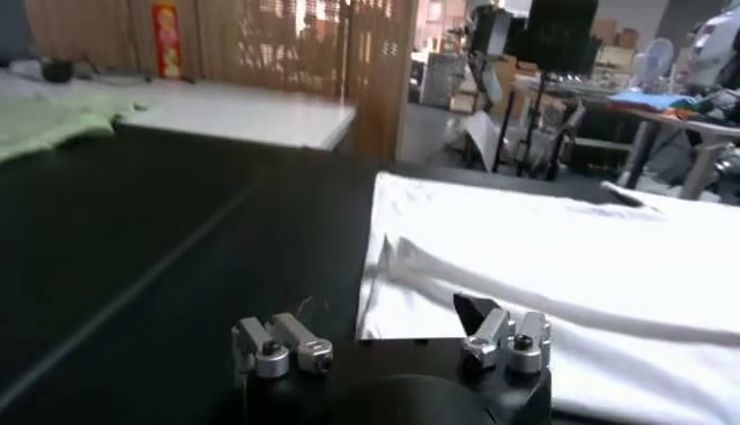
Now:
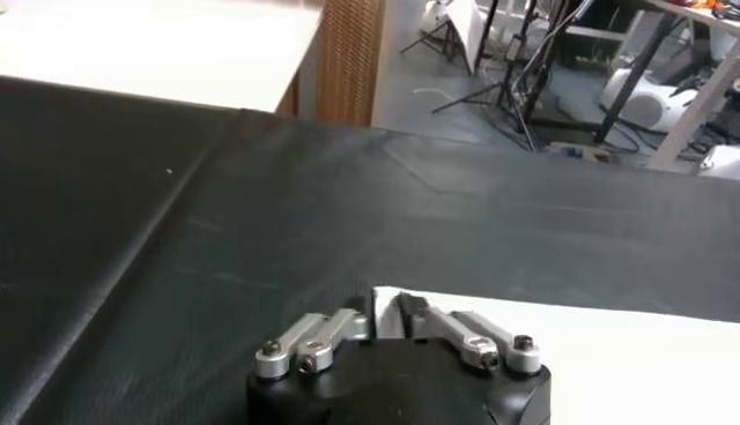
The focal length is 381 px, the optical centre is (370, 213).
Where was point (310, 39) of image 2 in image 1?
[346, 123]
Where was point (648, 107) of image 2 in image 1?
hidden
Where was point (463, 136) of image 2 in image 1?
hidden
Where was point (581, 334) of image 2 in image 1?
[488, 230]
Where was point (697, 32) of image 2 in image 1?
[692, 140]
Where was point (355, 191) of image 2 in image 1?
[368, 179]
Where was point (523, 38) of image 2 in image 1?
[528, 142]
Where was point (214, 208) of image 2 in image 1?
[287, 180]
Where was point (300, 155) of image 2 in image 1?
[336, 165]
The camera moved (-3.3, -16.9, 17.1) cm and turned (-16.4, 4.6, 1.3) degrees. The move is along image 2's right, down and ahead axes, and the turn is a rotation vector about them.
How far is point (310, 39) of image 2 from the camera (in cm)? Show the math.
Same point in image 1: (346, 123)
Lens distortion: small
With the camera's turn undone = (346, 123) rotated by (16.4, -4.6, -1.3) degrees = (306, -5)
Shift in y = -5 - 39 = -44 px
Pixels from centre = -5 - 213 = -218 px
Depth = (focal length * move down - pixels from centre * move ahead) / shift = (381 * (-16.9) - (-218) * 17.1) / (-44) = (-6438.9 - (-3727.8)) / (-44) = -2711.1 / (-44) = 61.6 cm
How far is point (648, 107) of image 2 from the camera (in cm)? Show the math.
Same point in image 1: hidden, so can't triangulate
Depth ≈ 236.8 cm
